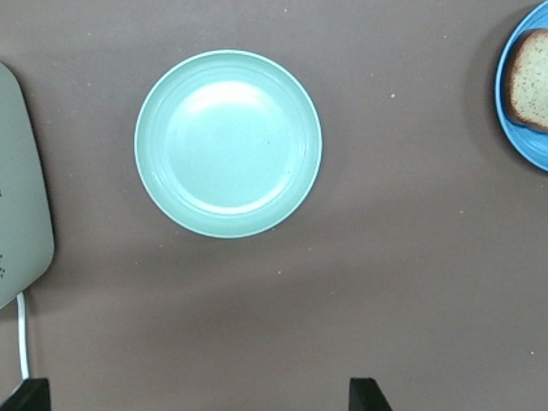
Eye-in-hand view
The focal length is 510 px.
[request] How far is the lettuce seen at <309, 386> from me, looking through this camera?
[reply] Not in view.
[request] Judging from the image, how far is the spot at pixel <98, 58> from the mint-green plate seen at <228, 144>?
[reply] 16.9 centimeters.
